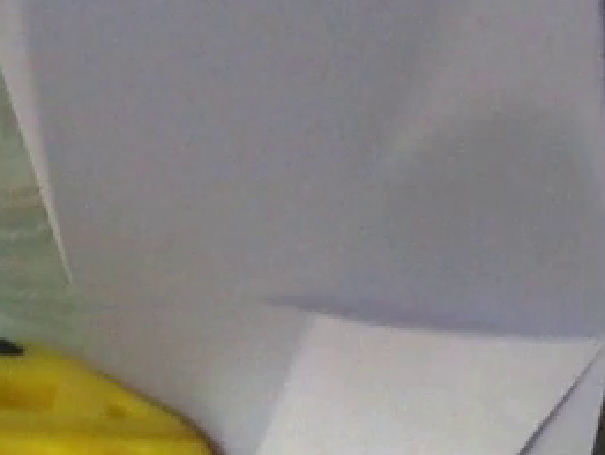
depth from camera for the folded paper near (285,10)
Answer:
104 mm
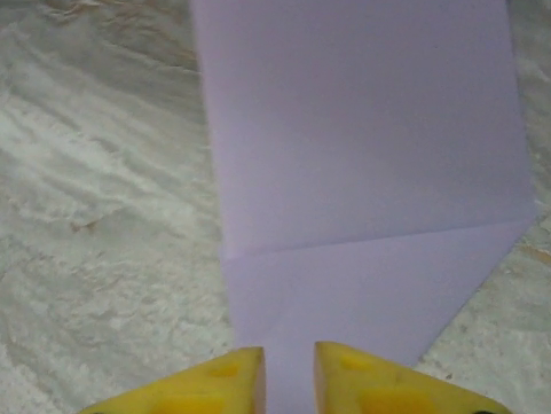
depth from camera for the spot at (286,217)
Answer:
155 mm
